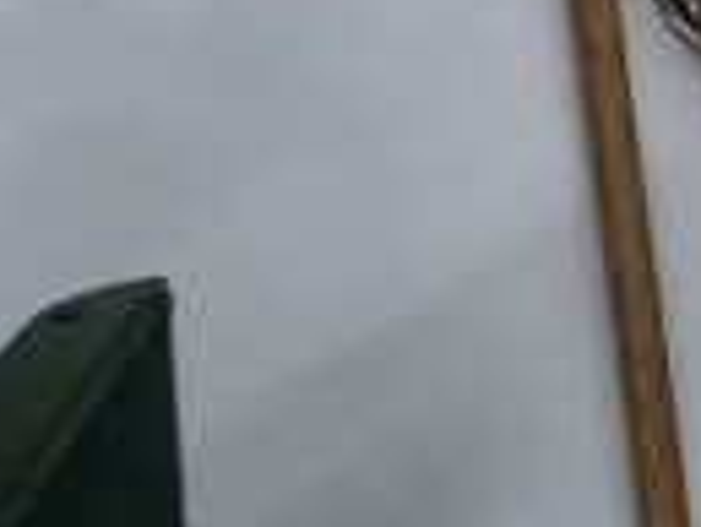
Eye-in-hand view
For the spot at pixel (149, 165) versus the spot at pixel (73, 437), closer to the camera is the spot at pixel (73, 437).
The thin brown wooden chopstick at (633, 296) has a depth from the camera of 15 centimetres.
From where the picture was taken, the spot at pixel (404, 475) is about 14 centimetres away.
The spot at pixel (111, 404) lies at roughly 8 centimetres from the camera.
The distance between the camera and the spot at pixel (301, 19) comes out to 16 centimetres.
The spot at pixel (236, 361) is at a depth of 15 centimetres.
The z-distance from the camera to the spot at pixel (312, 355) is 15 centimetres.
